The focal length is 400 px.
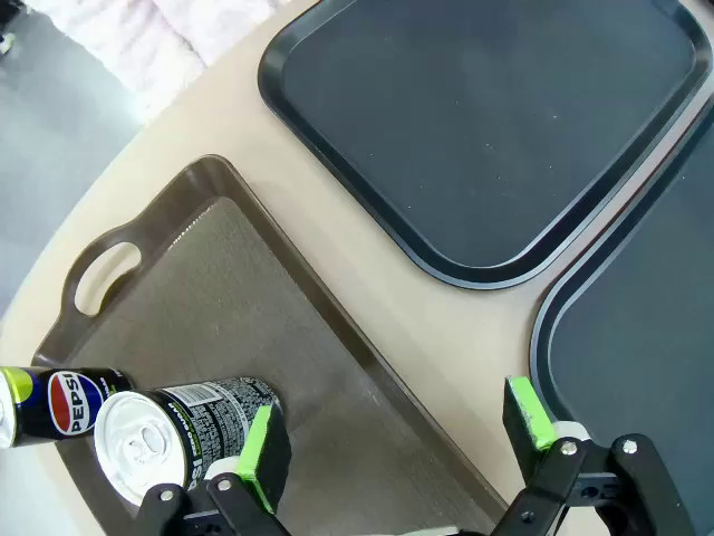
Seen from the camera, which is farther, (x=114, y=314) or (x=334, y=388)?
(x=114, y=314)

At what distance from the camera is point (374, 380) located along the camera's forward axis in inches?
9.45

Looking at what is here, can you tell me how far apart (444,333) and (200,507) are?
0.181 m

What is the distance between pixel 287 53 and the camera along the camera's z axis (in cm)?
28.6

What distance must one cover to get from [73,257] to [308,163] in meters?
0.243

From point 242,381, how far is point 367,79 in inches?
8.76

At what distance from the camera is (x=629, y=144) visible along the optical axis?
224 mm

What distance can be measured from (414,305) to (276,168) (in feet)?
0.443

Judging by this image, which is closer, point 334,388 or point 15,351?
point 334,388

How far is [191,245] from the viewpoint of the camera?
27.8cm

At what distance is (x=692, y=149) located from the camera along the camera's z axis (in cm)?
21.2

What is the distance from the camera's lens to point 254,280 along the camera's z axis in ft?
0.866

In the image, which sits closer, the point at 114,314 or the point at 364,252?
the point at 364,252

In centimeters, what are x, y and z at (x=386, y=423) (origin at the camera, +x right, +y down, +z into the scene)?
(1.8, 9.1, 23.5)

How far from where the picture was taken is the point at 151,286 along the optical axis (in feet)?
0.924

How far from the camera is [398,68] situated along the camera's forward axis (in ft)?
0.870

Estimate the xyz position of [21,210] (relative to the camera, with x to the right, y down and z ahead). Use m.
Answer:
(-1.033, -0.194, 0.930)
